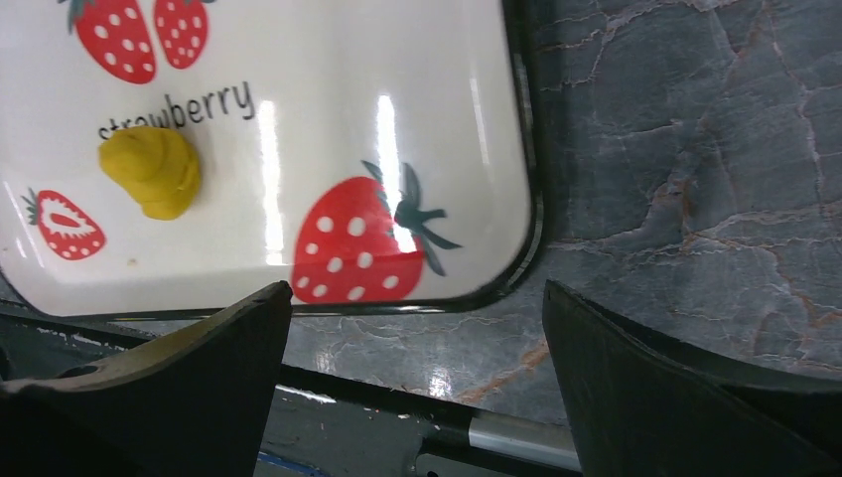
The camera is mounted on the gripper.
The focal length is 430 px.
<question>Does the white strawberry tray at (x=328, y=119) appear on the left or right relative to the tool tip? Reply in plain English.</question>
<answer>The lateral correction needed for the white strawberry tray at (x=328, y=119) is to the left.</answer>
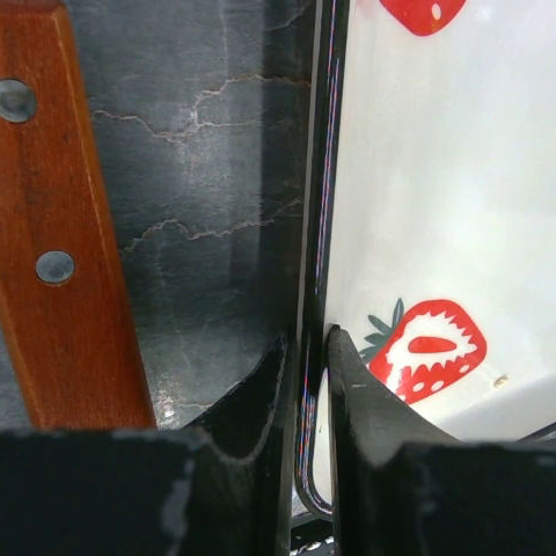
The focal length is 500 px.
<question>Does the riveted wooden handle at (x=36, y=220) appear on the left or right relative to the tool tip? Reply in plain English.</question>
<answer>The lateral correction needed for the riveted wooden handle at (x=36, y=220) is to the left.</answer>
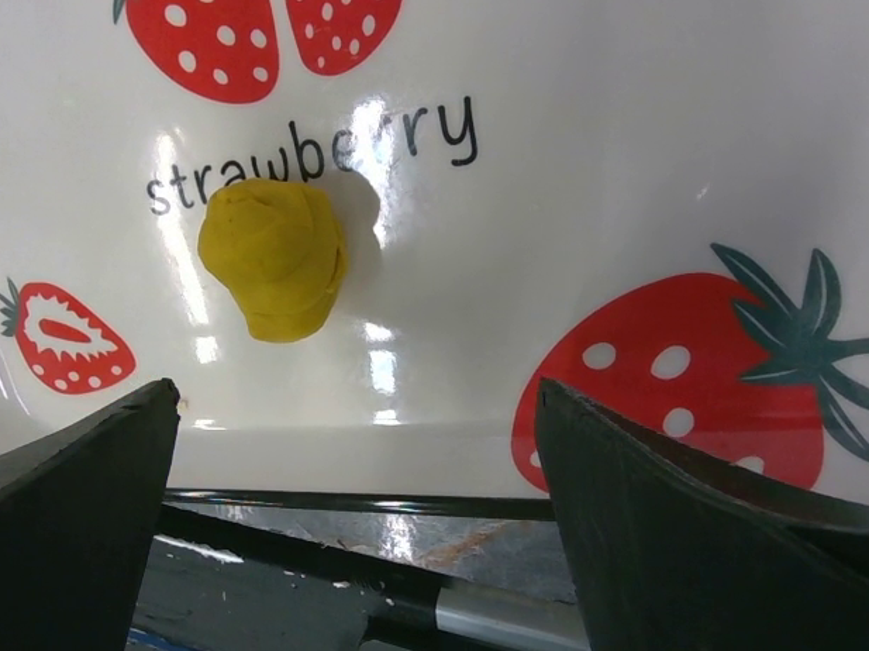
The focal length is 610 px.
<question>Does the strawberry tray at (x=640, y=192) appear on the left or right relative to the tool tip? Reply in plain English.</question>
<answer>The lateral correction needed for the strawberry tray at (x=640, y=192) is to the right.</answer>
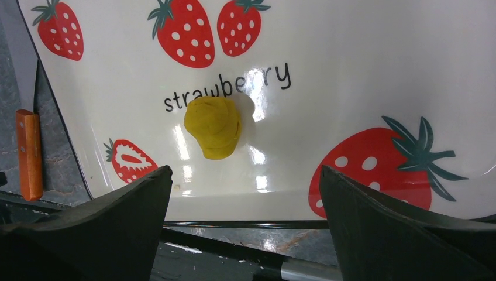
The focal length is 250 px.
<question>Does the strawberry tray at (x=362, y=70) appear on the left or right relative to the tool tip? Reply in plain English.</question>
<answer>The lateral correction needed for the strawberry tray at (x=362, y=70) is to the right.</answer>
